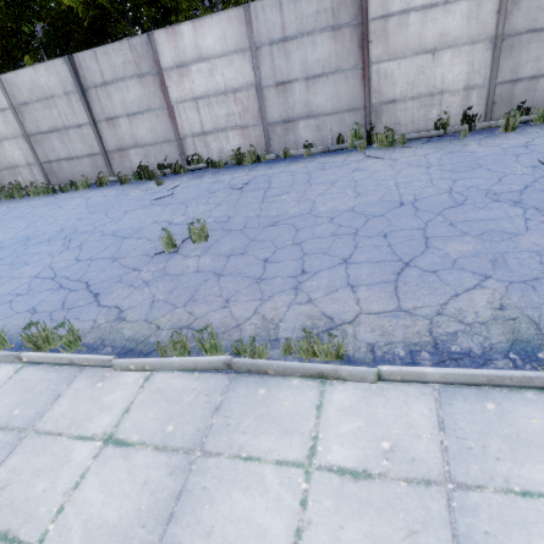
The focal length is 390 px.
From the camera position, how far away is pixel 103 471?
325 centimetres

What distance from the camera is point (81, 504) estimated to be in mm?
2993

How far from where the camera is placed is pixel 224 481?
3000mm

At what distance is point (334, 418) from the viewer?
339cm

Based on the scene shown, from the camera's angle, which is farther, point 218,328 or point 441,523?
point 218,328

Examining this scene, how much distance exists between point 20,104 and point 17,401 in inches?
509

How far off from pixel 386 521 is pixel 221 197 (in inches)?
326

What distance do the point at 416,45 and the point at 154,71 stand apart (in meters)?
7.22

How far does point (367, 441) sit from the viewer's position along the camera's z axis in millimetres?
3135

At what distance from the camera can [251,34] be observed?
36.5ft

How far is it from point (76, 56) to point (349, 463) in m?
14.1

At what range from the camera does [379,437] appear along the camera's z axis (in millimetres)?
3159

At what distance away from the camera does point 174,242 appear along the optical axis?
7.28 metres

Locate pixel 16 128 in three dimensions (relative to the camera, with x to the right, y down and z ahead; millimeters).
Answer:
(-9091, -4990, 14008)

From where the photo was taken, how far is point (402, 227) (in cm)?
652

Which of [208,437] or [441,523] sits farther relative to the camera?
[208,437]

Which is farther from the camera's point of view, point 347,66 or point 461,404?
point 347,66

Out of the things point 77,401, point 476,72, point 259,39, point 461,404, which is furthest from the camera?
point 259,39

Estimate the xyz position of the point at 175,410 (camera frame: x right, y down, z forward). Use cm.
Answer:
(-98, 141, 378)

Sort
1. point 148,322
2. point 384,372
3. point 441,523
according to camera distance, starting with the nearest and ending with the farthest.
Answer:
point 441,523 → point 384,372 → point 148,322

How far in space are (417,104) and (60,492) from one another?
11464 millimetres

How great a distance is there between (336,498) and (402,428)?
838 mm

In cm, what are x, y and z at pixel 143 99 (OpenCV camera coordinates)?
(-404, -527, 1264)
